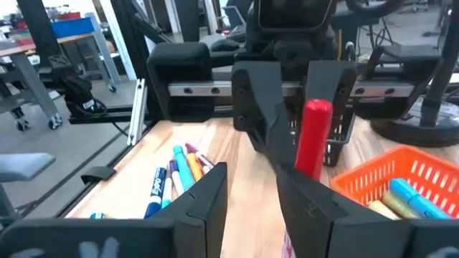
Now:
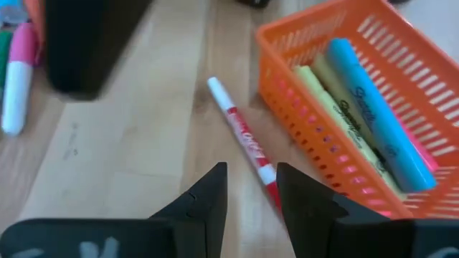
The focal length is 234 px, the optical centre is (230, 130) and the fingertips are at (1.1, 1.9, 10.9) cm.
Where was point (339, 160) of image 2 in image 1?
out of view
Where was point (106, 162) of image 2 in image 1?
out of view
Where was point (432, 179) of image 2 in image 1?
out of view
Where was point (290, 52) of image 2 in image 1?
[360, 192]
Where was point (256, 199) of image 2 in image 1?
out of view
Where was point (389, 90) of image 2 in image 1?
out of view
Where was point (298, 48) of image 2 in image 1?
[366, 188]
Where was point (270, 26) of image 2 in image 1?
[341, 176]
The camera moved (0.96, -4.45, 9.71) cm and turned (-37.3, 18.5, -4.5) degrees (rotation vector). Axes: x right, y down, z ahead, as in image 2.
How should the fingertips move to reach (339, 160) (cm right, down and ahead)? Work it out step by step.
Match in image 1: out of view, so can't triangulate
Estimated depth ≈ 13.6 cm
Right of the camera = (x - centre x) × depth / focal length = (339 - 230) × 13.6 / 234 = 6.3 cm
Down from the camera = (y - centre y) × depth / focal length = (160 - 130) × 13.6 / 234 = 1.7 cm
From the fingertips = (right, down, depth) - fingertips = (6.3, 1.7, 13.6) - (1.1, 1.9, 10.9) = (5.2, -0.2, 2.7) cm
Is that point where the fingertips would close? no
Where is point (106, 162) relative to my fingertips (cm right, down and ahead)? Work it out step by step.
Match in image 1: out of view, so can't triangulate
Estimated depth ≈ 15.0 cm
Right of the camera = (x - centre x) × depth / focal length = (106 - 230) × 15.0 / 234 = -7.9 cm
Down from the camera = (y - centre y) × depth / focal length = (162 - 130) × 15.0 / 234 = 2.1 cm
From the fingertips = (right, down, depth) - fingertips = (-7.9, 2.1, 15.0) - (1.1, 1.9, 10.9) = (-9.0, 0.2, 4.1) cm
Is that point where the fingertips would close? no
